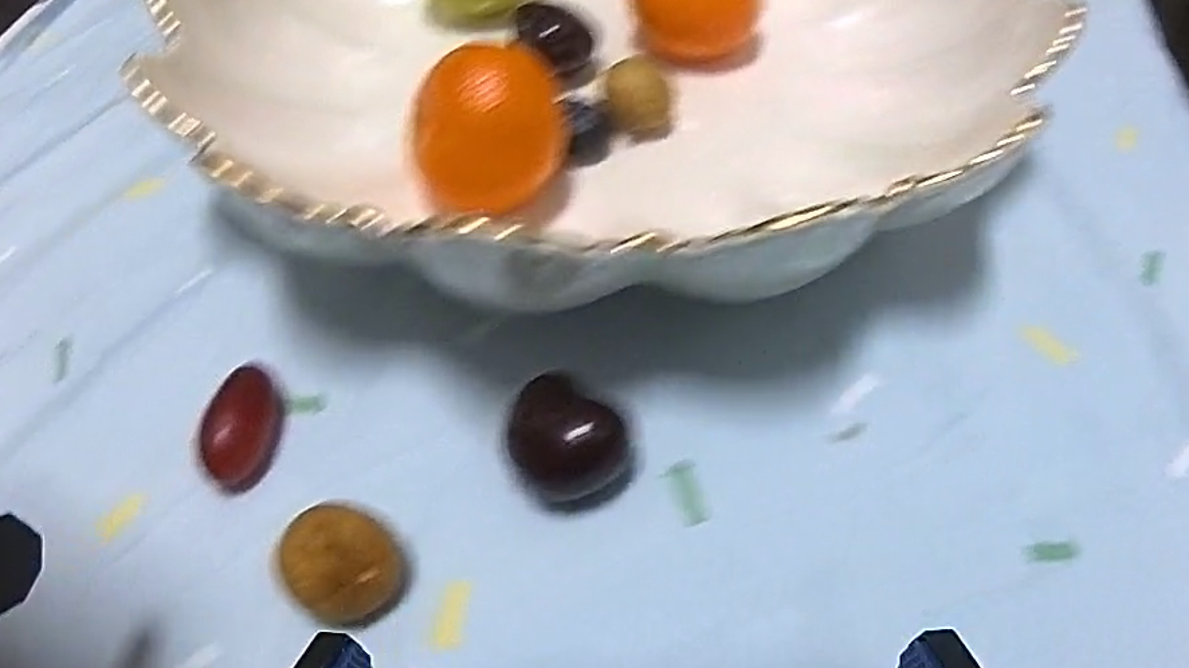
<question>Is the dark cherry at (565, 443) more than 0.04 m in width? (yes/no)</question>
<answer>No</answer>
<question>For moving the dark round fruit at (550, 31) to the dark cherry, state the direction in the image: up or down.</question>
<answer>down</answer>
